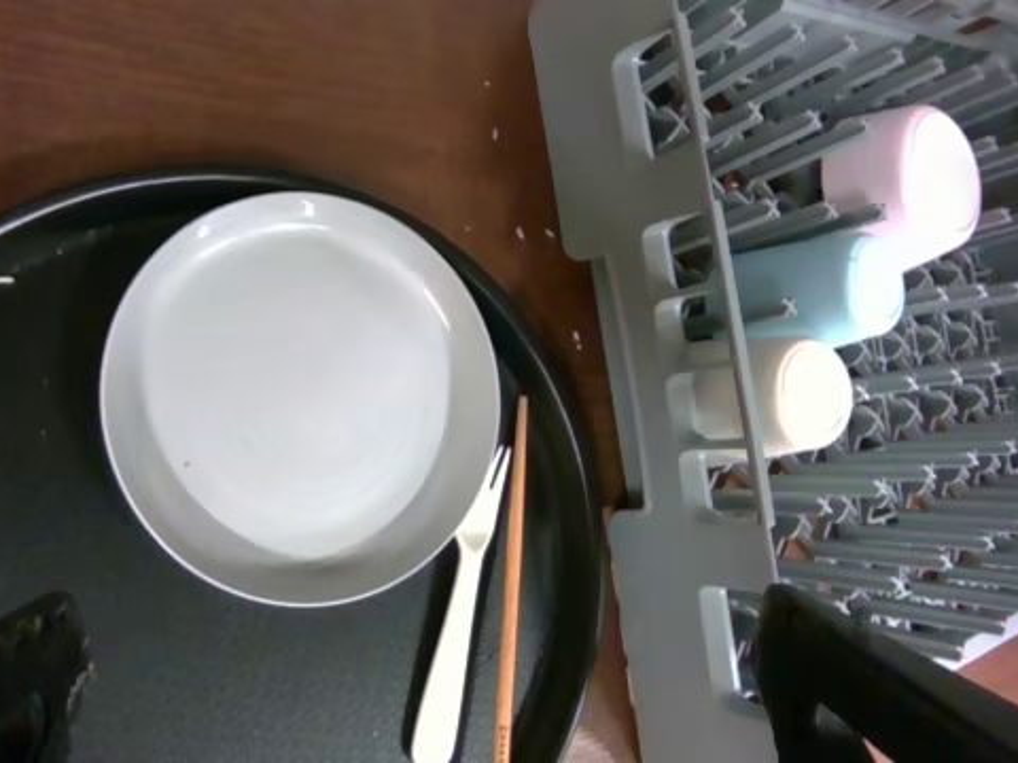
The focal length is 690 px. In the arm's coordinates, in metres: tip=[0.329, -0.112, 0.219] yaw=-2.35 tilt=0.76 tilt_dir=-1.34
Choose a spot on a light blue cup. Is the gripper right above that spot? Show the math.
Light blue cup: at (836, 274)
Where the gripper would land: (185, 535)
Offset right in the image: about 0.311 m
Offset up in the image: about 0.137 m
Image right, in the arm's axes = (cos(yaw), sin(yaw)) = (cos(-2.35), sin(-2.35)) = (-0.703, -0.711)
Image up, in the arm's axes = (-sin(yaw), cos(yaw)) = (0.711, -0.703)
Move = offset right * image right + offset up * image up = 0.311 * (-0.703, -0.711) + 0.137 * (0.711, -0.703) = (-0.121, -0.317) m
New position = tip + move = (0.329, -0.112) + (-0.121, -0.317) = (0.208, -0.429) m
Distance to move = sqrt((-0.121)^2 + (-0.317)^2) = 0.339 m
Lined up (within 0.02 m)? 0.339 >= 0.02, so no
